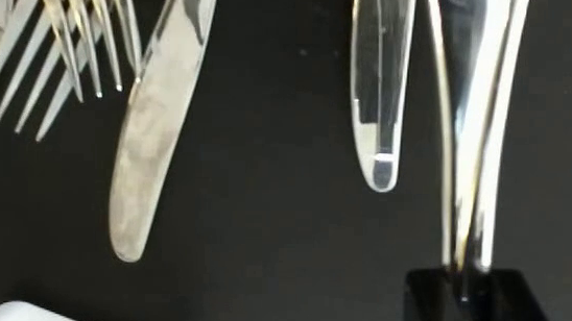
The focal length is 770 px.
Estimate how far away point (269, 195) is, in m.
0.27
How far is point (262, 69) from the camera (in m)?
0.25
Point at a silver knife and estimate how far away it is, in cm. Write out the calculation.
Location: (173, 57)
Edges: (145, 56), (197, 72)
Apparent size = sqrt((197 - 145)^2 + (72 - 56)^2) = 54 px
Physical size: about 1.7 cm
Depth = focal length * physical size / apparent size = 770 * 1.7 / 54 = 24.2 cm
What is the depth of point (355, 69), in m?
0.25
